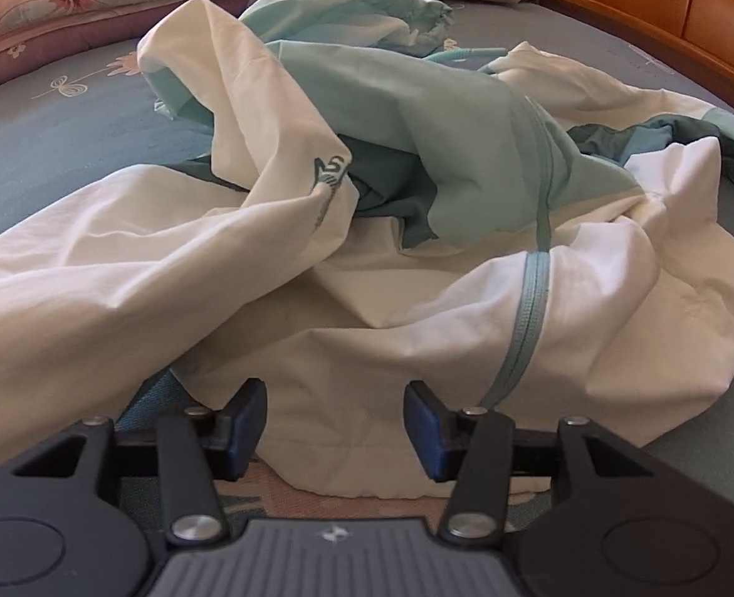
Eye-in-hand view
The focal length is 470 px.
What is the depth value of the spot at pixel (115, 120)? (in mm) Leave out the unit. 407
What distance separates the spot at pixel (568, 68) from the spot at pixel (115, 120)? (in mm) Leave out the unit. 439
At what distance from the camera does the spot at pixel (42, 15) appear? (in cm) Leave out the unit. 50.6
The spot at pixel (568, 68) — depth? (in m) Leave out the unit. 0.341
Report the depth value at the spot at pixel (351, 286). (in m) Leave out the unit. 0.218
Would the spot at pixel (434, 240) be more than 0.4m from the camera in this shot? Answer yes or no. no
